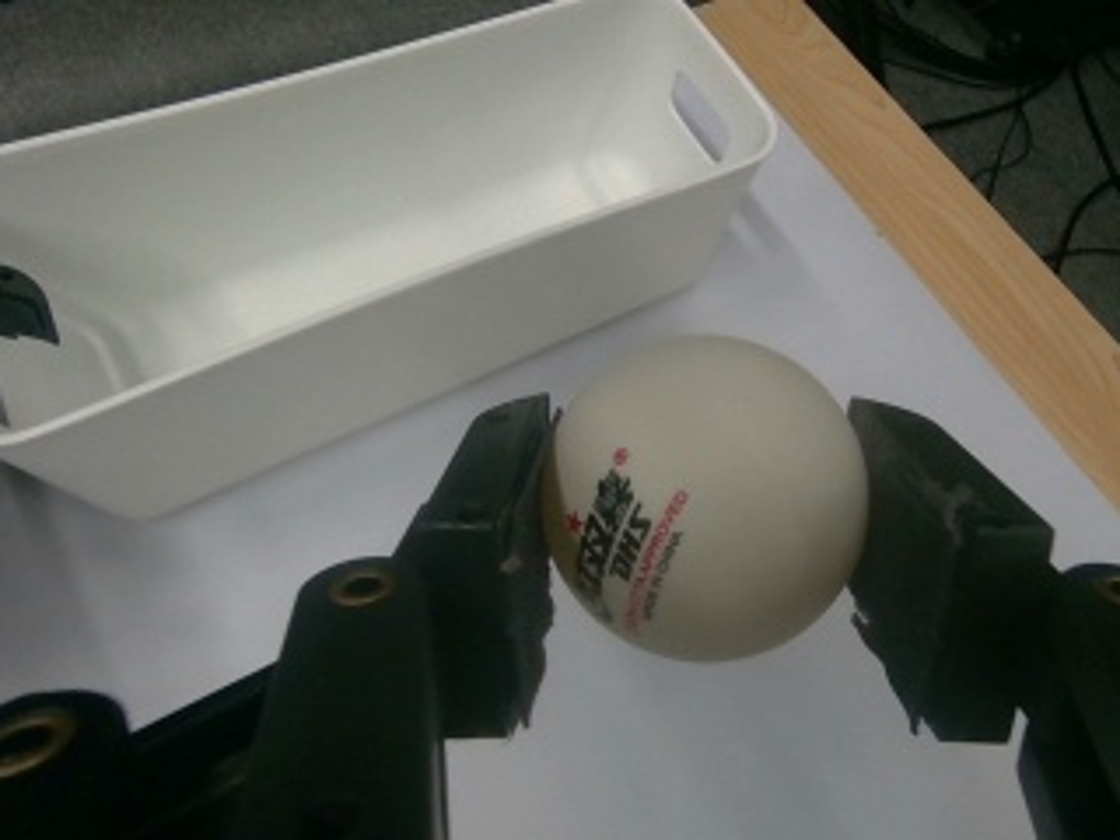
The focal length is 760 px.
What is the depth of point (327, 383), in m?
0.254
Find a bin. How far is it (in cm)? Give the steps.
Position in the image: (320, 369)
Opposite edges: (295, 75), (383, 418)
Size in pixels = sqrt((383 - 295)**2 + (418 - 75)**2) = 354 px
True size ~ 12.3 cm
Distance from the camera = focal length * true size / size in pixels = 760 * 12.3 / 354 = 26.4 cm
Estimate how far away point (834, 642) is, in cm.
30.5
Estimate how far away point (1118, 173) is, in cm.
138.5
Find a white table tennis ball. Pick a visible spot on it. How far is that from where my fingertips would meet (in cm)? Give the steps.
Where the fingertips would meet: pixel (681, 463), depth ~ 11.2 cm
White table tennis ball: pixel (705, 502), depth ~ 8.0 cm
Forward = object depth - fingertip depth = 8.0 - 11.2 = -3.2 cm
Right of the fingertips ~ 0.0 cm
Down from the fingertips ~ 0.2 cm
Straight-line distance = sqrt(forward**2 + right**2 + down**2) = sqrt((-3.2)**2 + 0.0**2 + 0.2**2) = 3.2 cm
